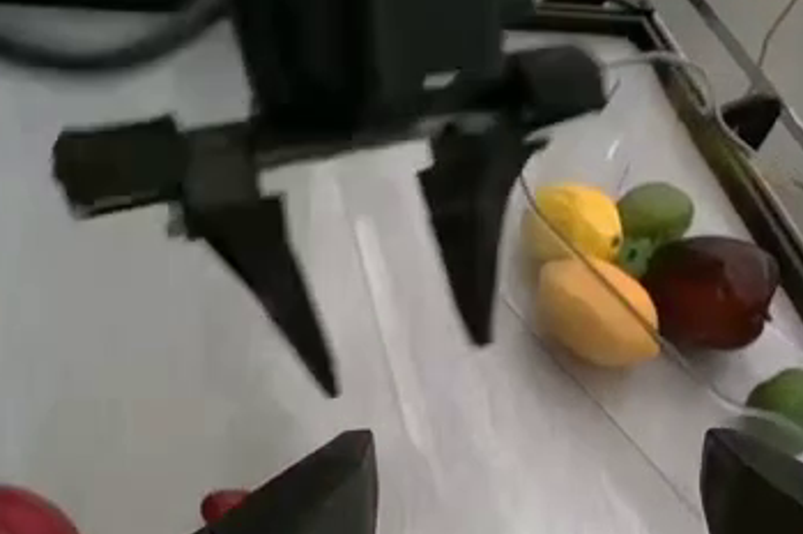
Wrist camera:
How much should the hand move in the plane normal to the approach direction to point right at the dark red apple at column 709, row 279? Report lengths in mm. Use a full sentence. It's 128 millimetres to the right and 65 millimetres down in the gripper's frame.
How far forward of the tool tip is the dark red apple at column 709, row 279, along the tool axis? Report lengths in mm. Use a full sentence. The fingertips would draw level with the dark red apple at column 709, row 279 after a forward move of 321 millimetres.
